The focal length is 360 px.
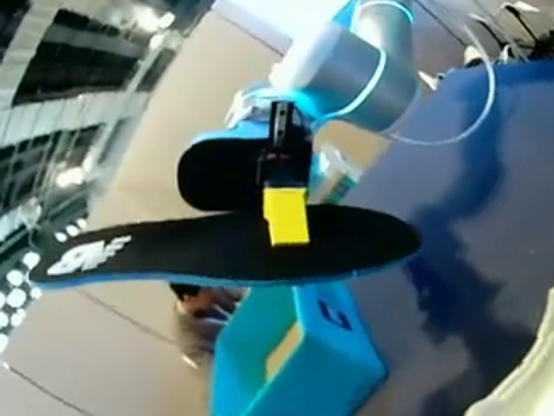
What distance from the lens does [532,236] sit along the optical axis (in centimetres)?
35.2

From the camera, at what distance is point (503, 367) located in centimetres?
28.2

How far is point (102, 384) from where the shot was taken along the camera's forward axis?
1827 mm

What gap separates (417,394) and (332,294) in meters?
0.265

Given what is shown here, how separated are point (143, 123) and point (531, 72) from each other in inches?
95.92

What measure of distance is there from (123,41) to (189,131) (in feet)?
13.737

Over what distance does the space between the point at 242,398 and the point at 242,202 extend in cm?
52.4

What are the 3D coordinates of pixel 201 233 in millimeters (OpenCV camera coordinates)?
(-47, 14, 219)

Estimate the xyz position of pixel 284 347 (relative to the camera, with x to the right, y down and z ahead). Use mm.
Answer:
(10, 319, 791)

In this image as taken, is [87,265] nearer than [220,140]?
Yes

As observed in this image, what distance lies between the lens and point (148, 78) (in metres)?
5.530

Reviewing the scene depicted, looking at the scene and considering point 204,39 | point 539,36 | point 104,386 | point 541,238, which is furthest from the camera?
point 204,39

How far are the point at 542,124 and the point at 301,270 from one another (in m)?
0.507

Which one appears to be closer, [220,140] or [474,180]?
[220,140]

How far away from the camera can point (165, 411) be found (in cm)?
193.4

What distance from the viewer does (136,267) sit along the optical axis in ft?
0.646

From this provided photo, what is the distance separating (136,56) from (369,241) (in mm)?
6345

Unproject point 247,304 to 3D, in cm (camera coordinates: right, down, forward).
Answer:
(-7.2, 21.5, 79.9)

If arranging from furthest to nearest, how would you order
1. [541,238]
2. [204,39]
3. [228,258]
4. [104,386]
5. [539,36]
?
[204,39] > [104,386] > [539,36] > [541,238] > [228,258]

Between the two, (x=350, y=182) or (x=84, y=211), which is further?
(x=84, y=211)

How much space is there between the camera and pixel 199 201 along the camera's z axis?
311 millimetres

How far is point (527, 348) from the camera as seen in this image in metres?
0.269

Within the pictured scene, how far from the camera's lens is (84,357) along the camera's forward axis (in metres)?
1.894
